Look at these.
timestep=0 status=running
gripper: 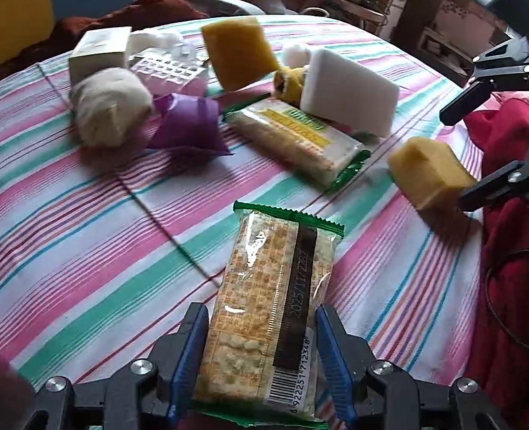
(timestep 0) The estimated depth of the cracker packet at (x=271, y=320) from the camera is 11 cm.
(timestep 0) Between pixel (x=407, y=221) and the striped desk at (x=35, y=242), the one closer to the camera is the striped desk at (x=35, y=242).
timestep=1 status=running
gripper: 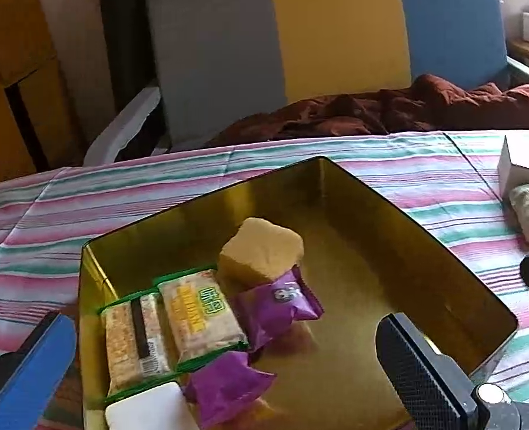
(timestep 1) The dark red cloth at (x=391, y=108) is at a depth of 84 cm.
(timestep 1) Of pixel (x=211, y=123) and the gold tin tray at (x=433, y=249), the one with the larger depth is pixel (x=211, y=123).
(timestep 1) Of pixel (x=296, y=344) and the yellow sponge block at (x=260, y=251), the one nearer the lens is pixel (x=296, y=344).
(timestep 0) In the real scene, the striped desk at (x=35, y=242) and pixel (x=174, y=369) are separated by 13 cm, point to point.
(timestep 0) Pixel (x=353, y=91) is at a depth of 23 cm.
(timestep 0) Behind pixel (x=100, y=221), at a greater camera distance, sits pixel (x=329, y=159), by 5 cm.
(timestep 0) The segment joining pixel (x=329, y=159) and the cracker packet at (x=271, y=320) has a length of 13 cm.
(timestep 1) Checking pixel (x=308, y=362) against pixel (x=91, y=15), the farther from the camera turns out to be pixel (x=91, y=15).
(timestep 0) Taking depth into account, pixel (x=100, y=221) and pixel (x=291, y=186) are 13 cm apart.
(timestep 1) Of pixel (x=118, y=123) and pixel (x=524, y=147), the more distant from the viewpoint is pixel (x=118, y=123).
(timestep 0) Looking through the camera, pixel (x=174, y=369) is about 7 cm away.
